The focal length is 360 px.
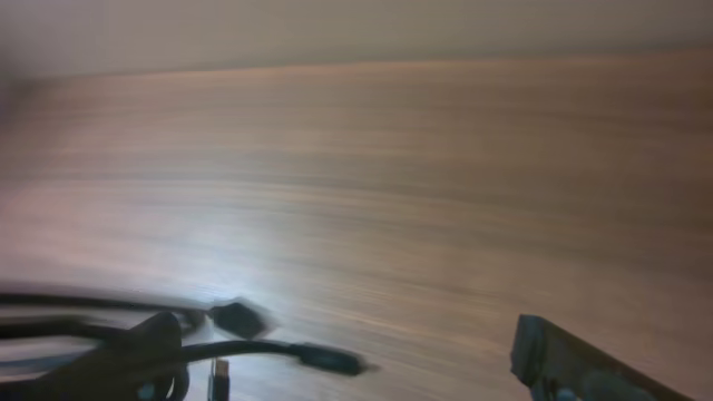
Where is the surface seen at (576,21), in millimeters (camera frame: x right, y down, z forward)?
(274, -218, 438)

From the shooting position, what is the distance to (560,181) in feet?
1.214

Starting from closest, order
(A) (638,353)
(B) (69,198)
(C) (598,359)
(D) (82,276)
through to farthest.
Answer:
(C) (598,359) < (A) (638,353) < (D) (82,276) < (B) (69,198)

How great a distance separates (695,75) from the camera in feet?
1.312

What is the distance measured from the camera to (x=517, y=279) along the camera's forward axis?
32.8 cm

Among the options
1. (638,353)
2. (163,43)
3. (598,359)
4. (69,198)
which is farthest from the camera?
(163,43)

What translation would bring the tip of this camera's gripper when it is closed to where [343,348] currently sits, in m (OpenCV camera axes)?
(-0.008, 0.102, 0.237)

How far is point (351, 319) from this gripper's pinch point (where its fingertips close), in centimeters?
26.3

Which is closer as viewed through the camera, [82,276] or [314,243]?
[314,243]

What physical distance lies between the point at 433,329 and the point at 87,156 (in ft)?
2.032

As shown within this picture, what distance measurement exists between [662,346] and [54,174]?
82.0 cm

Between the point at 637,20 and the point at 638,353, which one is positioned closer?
the point at 638,353

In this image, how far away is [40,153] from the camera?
0.645 meters

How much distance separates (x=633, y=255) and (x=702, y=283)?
0.157ft

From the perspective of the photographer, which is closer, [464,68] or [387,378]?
[387,378]

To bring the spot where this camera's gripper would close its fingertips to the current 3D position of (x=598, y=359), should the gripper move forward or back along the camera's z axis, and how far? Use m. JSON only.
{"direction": "back", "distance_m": 0.027}

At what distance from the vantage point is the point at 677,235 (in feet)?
1.033

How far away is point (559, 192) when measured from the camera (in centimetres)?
36.4

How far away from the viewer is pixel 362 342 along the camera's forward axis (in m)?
0.331

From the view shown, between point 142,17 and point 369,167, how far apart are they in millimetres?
487

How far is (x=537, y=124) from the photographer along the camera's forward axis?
0.416 meters

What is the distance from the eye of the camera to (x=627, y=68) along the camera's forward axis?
1.401 feet

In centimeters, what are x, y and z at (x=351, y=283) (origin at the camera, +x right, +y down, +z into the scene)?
(-0.1, 8.5, 36.5)

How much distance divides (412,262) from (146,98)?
58.2cm

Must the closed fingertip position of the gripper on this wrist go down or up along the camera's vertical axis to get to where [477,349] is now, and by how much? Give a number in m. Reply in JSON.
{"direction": "down", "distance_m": 0.092}

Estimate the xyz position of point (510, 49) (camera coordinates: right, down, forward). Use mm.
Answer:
(215, -204, 488)

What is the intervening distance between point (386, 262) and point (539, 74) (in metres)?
0.315
